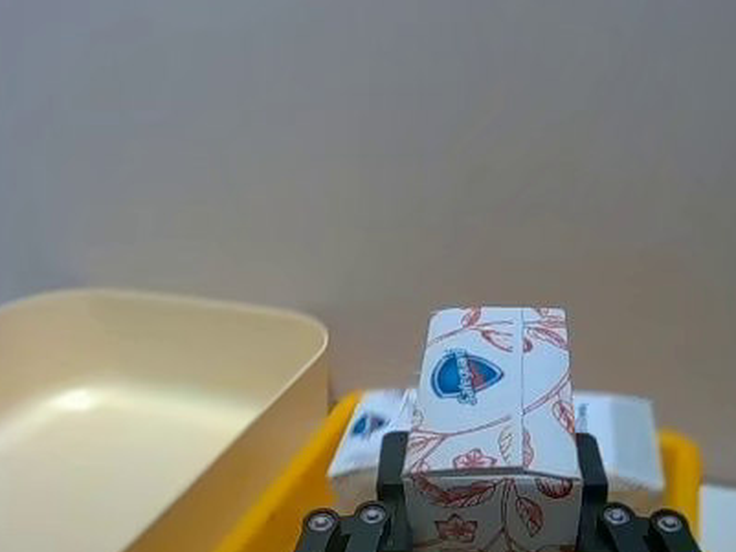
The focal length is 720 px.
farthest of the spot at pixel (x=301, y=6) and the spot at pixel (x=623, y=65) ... the spot at pixel (x=301, y=6)
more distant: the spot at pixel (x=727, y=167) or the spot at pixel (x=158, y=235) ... the spot at pixel (x=158, y=235)
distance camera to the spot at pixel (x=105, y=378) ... 54 cm
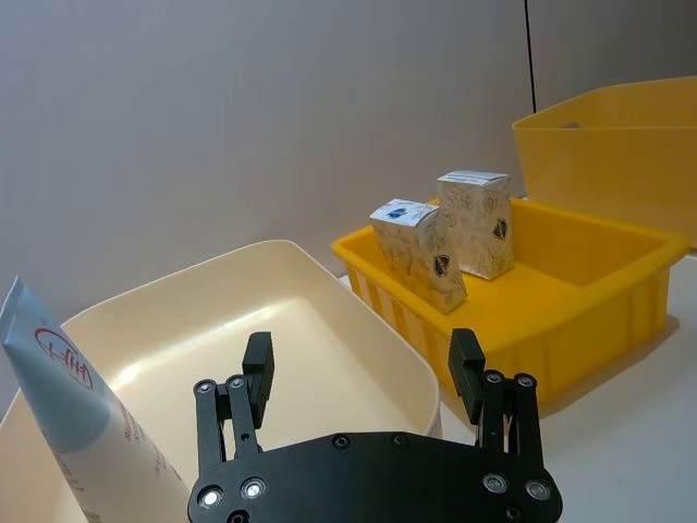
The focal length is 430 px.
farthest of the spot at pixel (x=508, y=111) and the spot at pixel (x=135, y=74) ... the spot at pixel (x=508, y=111)
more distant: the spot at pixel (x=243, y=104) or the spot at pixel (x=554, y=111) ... the spot at pixel (x=554, y=111)
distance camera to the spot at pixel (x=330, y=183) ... 49 cm
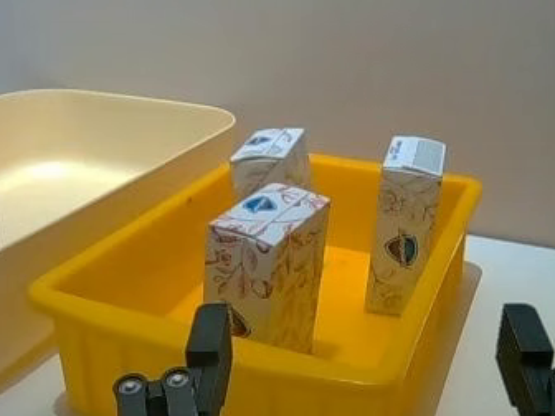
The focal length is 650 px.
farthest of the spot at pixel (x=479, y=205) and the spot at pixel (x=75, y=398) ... the spot at pixel (x=479, y=205)
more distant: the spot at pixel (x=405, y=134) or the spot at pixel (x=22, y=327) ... the spot at pixel (x=405, y=134)
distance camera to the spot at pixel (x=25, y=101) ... 64 cm
